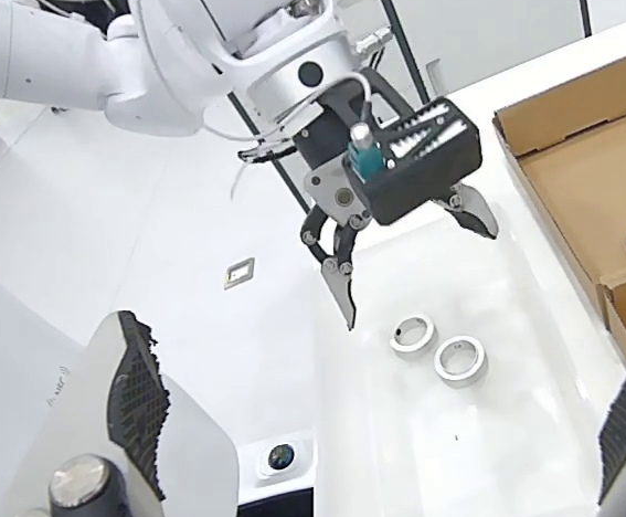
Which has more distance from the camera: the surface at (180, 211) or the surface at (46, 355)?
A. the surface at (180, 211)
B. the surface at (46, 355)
A
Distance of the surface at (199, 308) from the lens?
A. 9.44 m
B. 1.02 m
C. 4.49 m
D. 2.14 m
D
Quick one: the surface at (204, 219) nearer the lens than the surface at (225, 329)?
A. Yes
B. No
B
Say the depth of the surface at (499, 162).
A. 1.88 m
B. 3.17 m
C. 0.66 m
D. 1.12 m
C
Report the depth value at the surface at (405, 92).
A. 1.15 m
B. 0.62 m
A
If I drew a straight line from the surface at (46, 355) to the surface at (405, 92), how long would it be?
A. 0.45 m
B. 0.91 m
B
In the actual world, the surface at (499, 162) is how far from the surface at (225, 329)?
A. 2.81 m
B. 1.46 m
B
